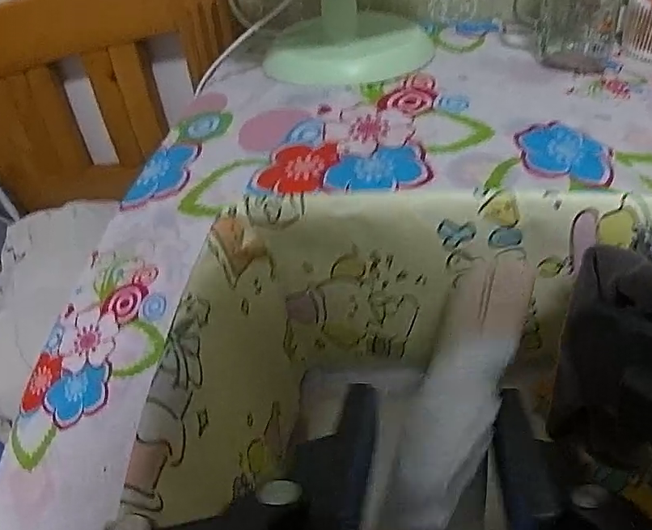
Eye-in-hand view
In camera coordinates, the yellow cartoon box near (343, 273) has a depth of 17.0 cm.
The z-distance from the camera to the spot at (568, 333) is 9.8 cm.
As far as I can tell, the spot at (531, 22) is 48.6 cm from the camera.
Between the yellow cartoon box near (343, 273) and the spot at (568, 333), the distance is 8.6 cm.
The spot at (325, 86) appears at a camera distance of 43.2 cm.
